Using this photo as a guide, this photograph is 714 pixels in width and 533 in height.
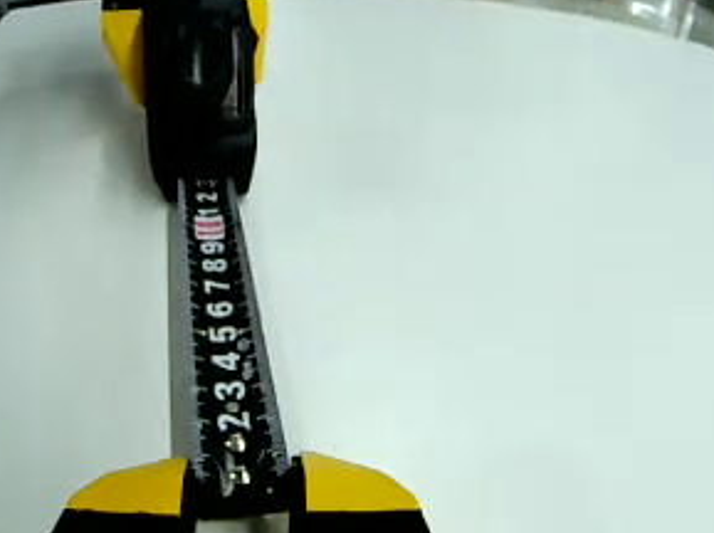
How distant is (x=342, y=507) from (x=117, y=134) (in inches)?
9.67

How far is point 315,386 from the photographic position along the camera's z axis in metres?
0.168

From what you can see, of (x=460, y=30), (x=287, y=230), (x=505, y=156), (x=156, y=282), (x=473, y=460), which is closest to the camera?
(x=473, y=460)

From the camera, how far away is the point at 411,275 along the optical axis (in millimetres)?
213

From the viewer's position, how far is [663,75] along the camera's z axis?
0.503 metres

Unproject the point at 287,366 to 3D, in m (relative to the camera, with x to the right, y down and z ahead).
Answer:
(-0.022, 0.033, 0.171)

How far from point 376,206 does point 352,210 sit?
0.013m

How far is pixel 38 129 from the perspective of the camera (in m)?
0.256

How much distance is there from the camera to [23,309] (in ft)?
0.537

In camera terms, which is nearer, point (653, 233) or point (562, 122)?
point (653, 233)

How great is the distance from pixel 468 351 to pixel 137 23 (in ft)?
0.695

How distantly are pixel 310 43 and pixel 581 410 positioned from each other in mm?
353

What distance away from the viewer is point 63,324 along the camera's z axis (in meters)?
0.164

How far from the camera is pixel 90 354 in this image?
15.8cm

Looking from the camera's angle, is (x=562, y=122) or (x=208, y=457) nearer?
(x=208, y=457)

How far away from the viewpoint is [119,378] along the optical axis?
0.154 m

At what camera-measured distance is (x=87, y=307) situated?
0.564ft

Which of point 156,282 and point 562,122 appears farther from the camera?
point 562,122

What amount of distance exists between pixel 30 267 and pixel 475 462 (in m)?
0.179

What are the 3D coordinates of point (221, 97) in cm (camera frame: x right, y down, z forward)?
(-5.4, -6.8, 19.8)

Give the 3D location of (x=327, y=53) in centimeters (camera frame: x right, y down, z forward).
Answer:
(-1.9, -16.8, 39.0)

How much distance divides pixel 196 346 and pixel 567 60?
0.470 m

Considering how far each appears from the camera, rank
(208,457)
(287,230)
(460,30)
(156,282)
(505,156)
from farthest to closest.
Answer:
(460,30) > (505,156) > (287,230) > (156,282) > (208,457)
